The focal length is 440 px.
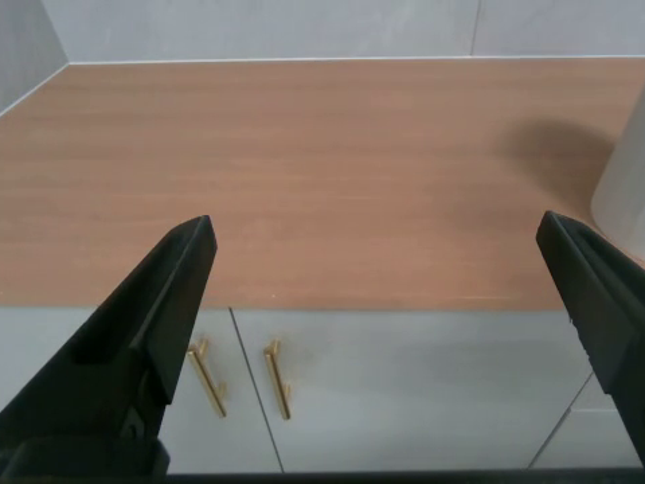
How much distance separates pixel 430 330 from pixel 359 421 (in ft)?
0.778

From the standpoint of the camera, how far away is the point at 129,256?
0.437 metres

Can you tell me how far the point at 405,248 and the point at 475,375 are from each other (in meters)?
0.173

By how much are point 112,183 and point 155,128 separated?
136 millimetres

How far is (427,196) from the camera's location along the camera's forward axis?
478mm

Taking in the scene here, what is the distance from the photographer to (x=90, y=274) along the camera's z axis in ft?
1.386

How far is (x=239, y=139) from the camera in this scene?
23.49 inches

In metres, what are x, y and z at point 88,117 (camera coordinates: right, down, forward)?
(-0.351, -0.187, 0.673)

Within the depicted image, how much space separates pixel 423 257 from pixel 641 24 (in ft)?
2.260

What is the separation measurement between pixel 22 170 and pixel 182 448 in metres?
0.454

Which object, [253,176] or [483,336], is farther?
[253,176]

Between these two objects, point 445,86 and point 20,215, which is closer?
point 20,215

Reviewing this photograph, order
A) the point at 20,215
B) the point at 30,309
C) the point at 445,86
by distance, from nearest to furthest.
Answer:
1. the point at 30,309
2. the point at 20,215
3. the point at 445,86

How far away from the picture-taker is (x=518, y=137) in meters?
0.563

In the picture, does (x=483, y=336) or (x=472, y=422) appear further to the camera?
(x=472, y=422)

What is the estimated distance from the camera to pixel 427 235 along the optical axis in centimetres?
43.0

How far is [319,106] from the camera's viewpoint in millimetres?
659

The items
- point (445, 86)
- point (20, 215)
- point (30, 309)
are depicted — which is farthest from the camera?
point (445, 86)

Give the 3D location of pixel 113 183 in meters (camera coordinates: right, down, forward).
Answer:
(-0.249, -0.070, 0.534)

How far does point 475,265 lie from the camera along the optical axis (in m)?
0.396

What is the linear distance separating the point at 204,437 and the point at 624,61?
0.948 meters

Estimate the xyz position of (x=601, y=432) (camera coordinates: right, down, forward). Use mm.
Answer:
(398, 272, 594)

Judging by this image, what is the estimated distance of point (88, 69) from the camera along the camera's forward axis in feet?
2.714
